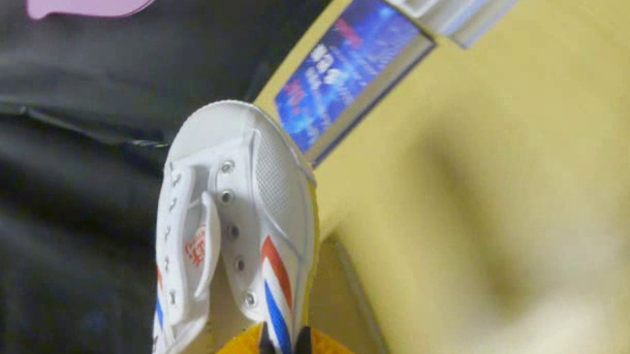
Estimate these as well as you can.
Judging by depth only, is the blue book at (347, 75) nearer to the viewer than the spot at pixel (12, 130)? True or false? true
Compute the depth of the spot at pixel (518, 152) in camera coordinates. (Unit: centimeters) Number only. 26.0
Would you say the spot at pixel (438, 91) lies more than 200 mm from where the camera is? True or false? true
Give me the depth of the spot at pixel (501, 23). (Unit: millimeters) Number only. 279
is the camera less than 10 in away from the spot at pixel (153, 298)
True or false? false
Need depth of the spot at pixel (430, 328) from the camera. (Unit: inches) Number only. 11.3
